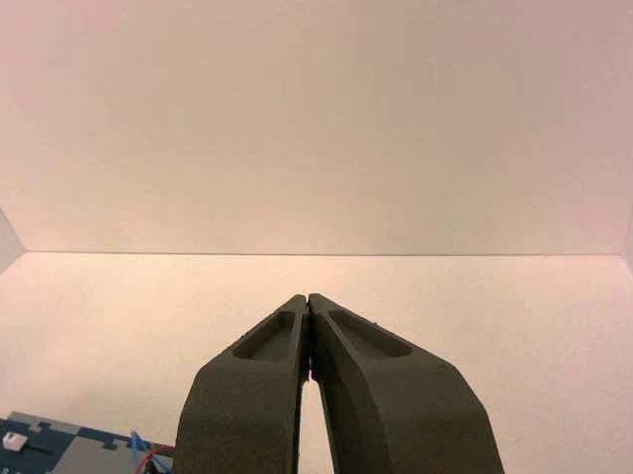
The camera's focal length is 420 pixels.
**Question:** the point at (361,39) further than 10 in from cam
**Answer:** Yes.

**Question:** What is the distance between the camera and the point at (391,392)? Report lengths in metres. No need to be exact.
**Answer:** 0.08 m.

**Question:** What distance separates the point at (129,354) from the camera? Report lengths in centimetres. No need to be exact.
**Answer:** 60 cm.

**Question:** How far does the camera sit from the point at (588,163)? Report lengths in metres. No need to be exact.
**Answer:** 0.57 m.

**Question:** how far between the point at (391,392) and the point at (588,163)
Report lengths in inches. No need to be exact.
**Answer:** 24 in.

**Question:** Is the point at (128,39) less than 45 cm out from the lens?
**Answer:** No.

